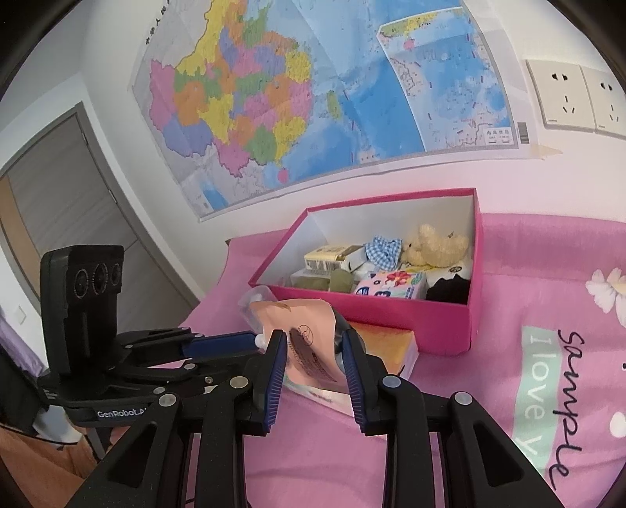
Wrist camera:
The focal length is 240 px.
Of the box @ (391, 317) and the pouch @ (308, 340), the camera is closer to the pouch.
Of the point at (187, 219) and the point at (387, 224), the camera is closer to the point at (387, 224).
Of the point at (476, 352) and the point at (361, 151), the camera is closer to the point at (476, 352).
